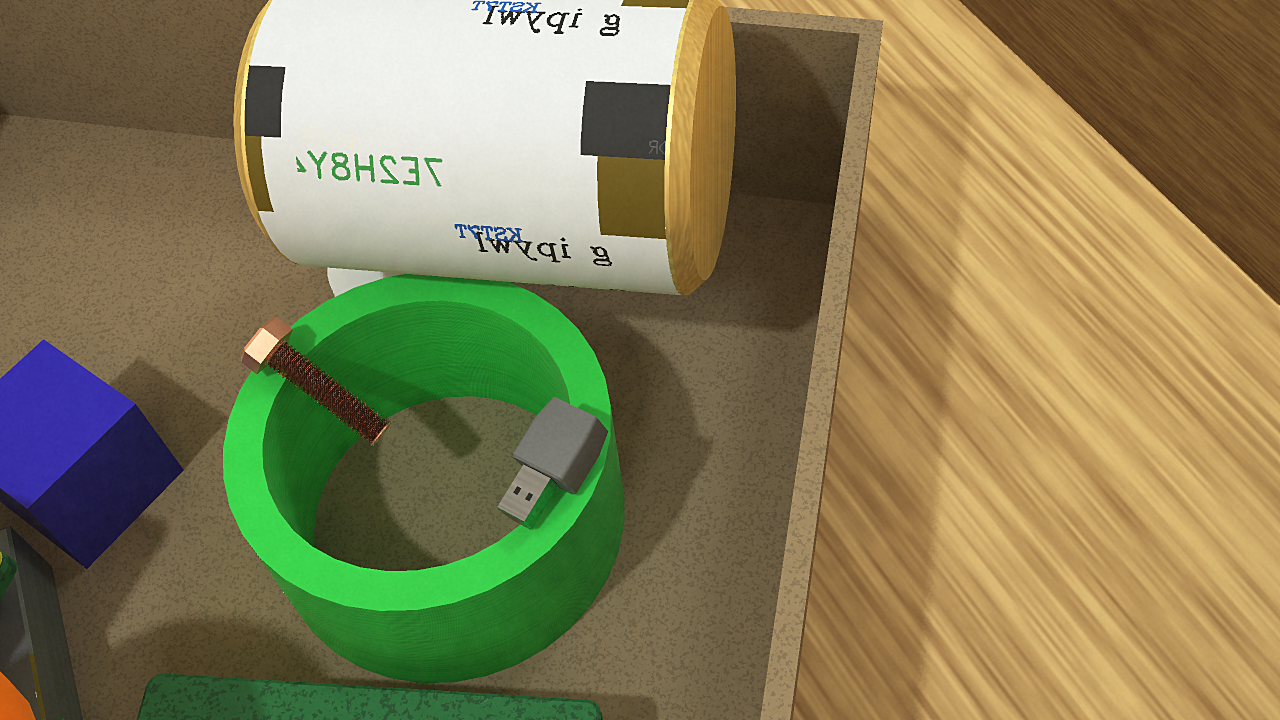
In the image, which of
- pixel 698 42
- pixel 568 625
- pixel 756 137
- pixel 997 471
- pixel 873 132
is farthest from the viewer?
pixel 873 132

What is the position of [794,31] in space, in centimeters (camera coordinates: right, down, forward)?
(4.2, -8.9, 36.3)

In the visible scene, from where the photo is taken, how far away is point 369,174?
1.018 feet

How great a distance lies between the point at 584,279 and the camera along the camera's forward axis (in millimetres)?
324

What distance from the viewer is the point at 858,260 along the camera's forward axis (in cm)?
41.1

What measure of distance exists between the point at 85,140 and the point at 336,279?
12.4 cm

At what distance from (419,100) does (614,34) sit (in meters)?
0.046

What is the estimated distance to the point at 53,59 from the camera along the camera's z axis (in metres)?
0.433

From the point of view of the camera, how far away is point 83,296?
16.46 inches

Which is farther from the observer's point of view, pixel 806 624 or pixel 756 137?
pixel 756 137

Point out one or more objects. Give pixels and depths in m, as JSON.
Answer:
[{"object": "plug", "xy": [552, 459], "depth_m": 0.308}, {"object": "cube", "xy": [76, 454], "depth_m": 0.344}]

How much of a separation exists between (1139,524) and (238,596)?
241 mm

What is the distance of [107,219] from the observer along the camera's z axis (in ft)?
1.425

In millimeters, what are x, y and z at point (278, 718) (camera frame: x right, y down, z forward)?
(-83, 83, 311)

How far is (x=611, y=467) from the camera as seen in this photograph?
13.05 inches

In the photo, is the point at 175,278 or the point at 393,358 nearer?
the point at 393,358

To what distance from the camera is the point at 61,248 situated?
429 millimetres

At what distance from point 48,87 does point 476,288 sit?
19.4 cm
